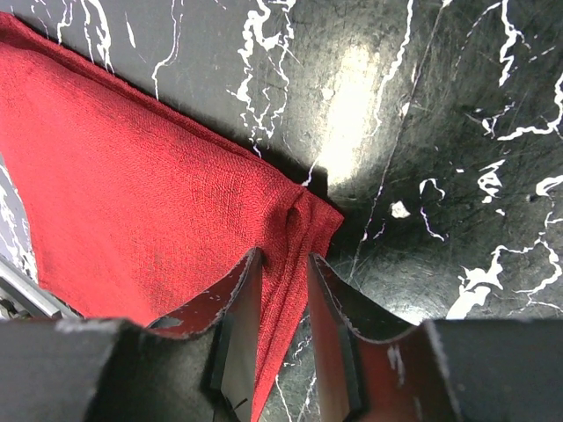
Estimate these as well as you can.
Query: From where the camera stands, is the napkin near column 132, row 176 or the spot at pixel column 440, row 300 closer?
Result: the spot at pixel column 440, row 300
Query: how far is it the spot at pixel column 29, row 307 to the napkin near column 132, row 176
Round it.
Result: approx. 14 inches
Query: Depth to the spot at pixel column 73, row 148, please. Round it.
Result: approx. 8 inches
Query: Could you estimate how far the spot at pixel column 29, row 307 is from the camera? Round it.
Result: approx. 17 inches
Query: camera to the spot at pixel column 95, row 271 distance pls
Round it.
Result: approx. 11 inches
